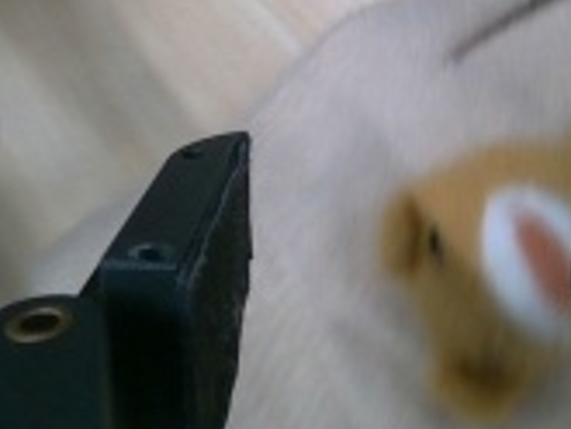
Q1. Could you work out the distance between the spot at pixel <413, 192> and the spot at pixel <25, 160>? Use m.
A1. 0.127m

Q2. How far off is the spot at pixel <337, 195> from the spot at pixel <347, 108>? Use m.
A2. 0.019m

Q3. I'd like the distance from the camera to the spot at pixel <413, 192>. Use m.
A3. 0.132m

Q4. How far is the spot at pixel <19, 254> from where the picture was taken? Use m.
A4. 0.207m

Q5. If I'm looking through this camera, how far away is the spot at pixel <479, 1>? Use m.
A5. 0.156m

Q6. What's the depth to the spot at pixel <479, 25>? Use m.
A6. 0.155m

Q7. Tell me the distance between the spot at pixel <479, 1> and the spot at pixel <479, 25>. Use m.
A7. 0.006m

